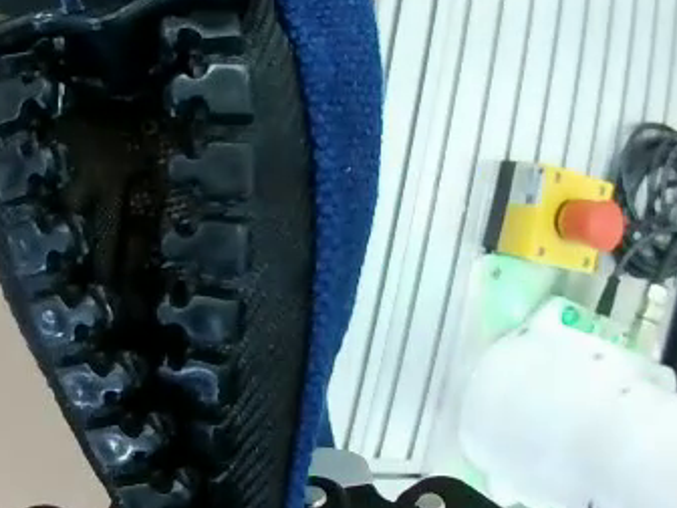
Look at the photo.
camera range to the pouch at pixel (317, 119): 0.07 meters.
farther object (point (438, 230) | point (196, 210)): Point (438, 230).
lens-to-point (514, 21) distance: 0.56 meters.
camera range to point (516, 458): 0.54 meters.
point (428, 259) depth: 0.56 meters.
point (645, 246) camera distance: 0.62 meters.
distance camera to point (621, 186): 0.62 meters.
